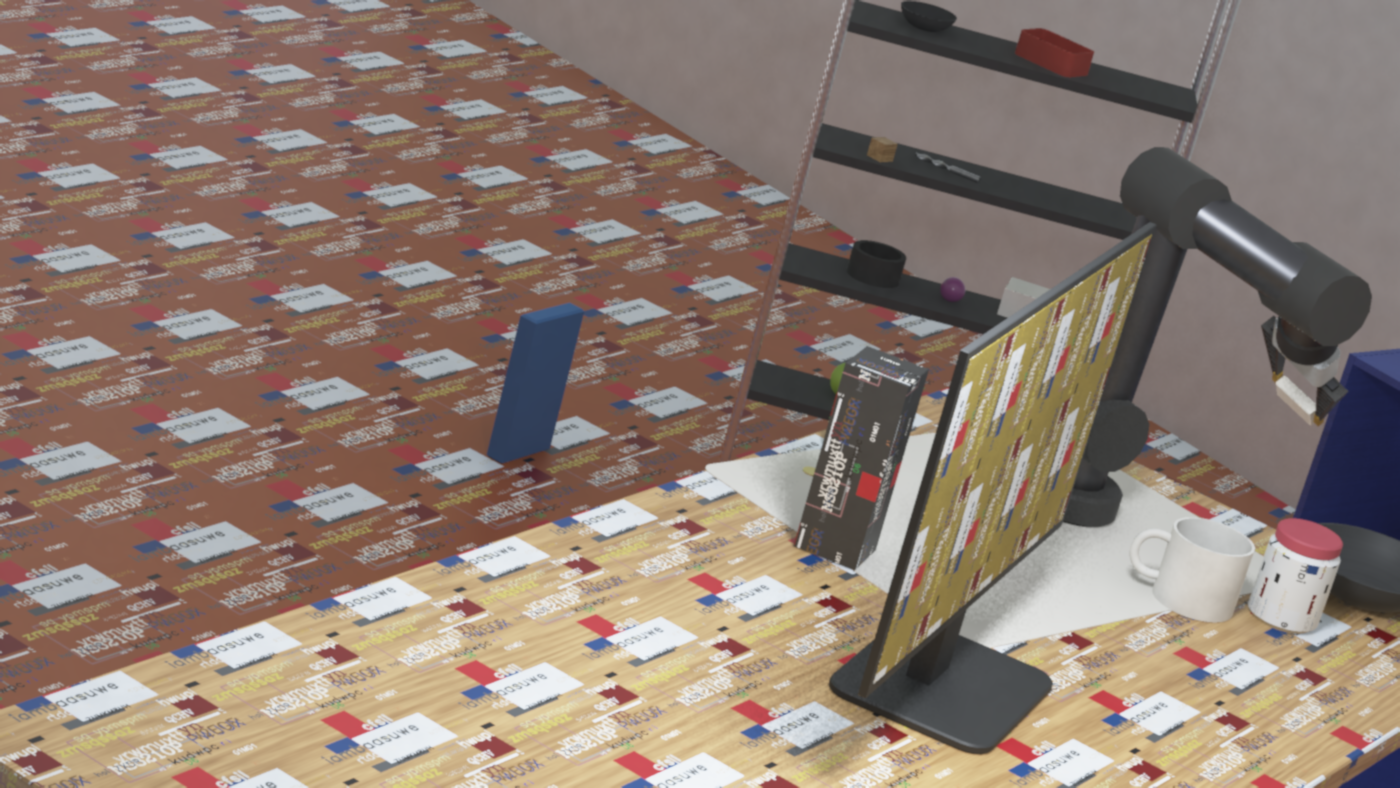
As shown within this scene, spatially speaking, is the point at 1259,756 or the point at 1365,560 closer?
the point at 1259,756

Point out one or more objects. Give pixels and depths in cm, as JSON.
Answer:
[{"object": "mug", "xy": [1198, 568], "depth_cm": 350.4}, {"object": "block", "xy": [1296, 399], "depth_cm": 382.2}]

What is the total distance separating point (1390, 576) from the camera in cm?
374.0

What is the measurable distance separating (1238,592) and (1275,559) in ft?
0.17

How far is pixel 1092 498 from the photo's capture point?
3.67 metres

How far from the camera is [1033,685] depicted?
325.3 centimetres

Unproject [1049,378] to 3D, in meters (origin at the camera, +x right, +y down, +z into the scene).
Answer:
(0.328, -0.015, 3.127)

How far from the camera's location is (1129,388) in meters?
3.65

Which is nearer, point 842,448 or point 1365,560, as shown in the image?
point 842,448

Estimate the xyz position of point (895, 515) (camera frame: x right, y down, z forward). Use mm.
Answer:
(210, 131, 3583)

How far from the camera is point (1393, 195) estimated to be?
6.28 metres

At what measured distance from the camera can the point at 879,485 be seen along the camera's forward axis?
11.109 ft

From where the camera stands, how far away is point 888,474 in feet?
11.17

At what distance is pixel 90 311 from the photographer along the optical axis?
19.458 feet

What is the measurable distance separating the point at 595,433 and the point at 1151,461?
3.981 ft

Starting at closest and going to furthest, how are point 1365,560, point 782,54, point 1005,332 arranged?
1. point 1005,332
2. point 1365,560
3. point 782,54

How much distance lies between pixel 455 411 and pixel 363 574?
0.74 m

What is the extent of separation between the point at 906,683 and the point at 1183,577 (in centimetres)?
46.1
